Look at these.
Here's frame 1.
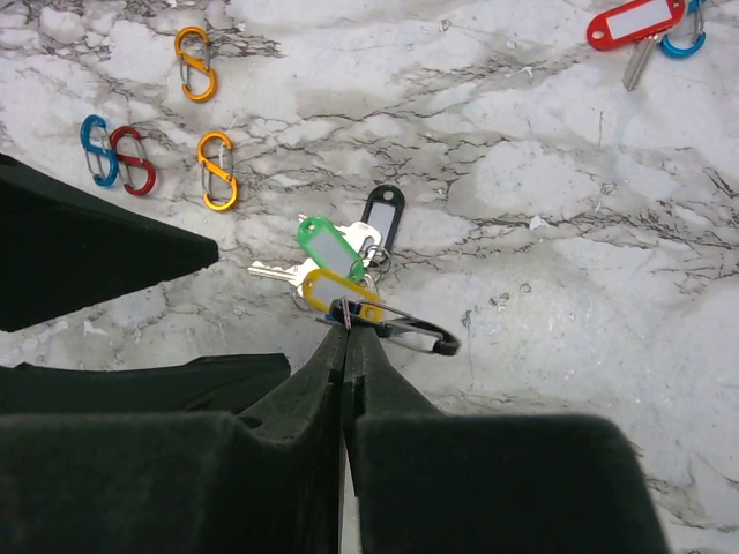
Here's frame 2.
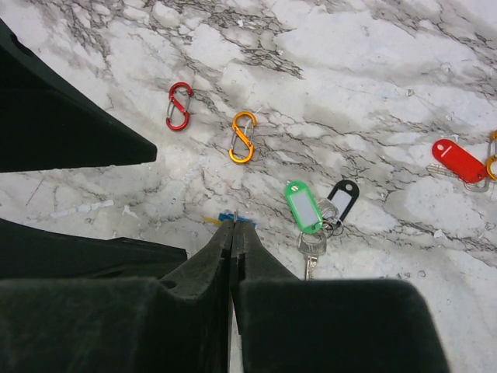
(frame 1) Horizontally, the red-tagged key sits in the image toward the right.
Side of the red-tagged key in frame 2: right.
